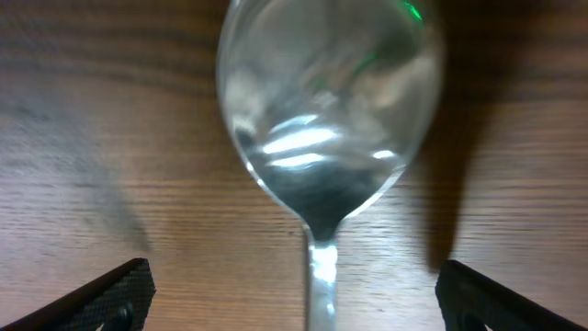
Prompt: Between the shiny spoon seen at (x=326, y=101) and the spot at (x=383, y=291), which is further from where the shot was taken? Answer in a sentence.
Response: Looking at the spot at (x=383, y=291) and the shiny spoon seen at (x=326, y=101), the one further back is the spot at (x=383, y=291).

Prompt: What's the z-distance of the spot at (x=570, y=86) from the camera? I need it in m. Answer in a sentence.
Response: The spot at (x=570, y=86) sits 0.065 m from the camera.

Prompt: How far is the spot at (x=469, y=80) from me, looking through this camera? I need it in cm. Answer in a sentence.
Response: Seen from the camera, the spot at (x=469, y=80) lies at a depth of 6.6 cm.

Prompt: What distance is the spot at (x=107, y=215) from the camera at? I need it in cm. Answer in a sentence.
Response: The distance between the lens and the spot at (x=107, y=215) is 9.6 cm.

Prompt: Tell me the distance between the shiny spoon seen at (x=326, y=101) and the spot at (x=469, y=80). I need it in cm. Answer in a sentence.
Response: The shiny spoon seen at (x=326, y=101) and the spot at (x=469, y=80) are 3.2 cm apart.

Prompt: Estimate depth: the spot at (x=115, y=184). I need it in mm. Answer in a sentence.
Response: From where the picture was taken, the spot at (x=115, y=184) is about 89 mm away.

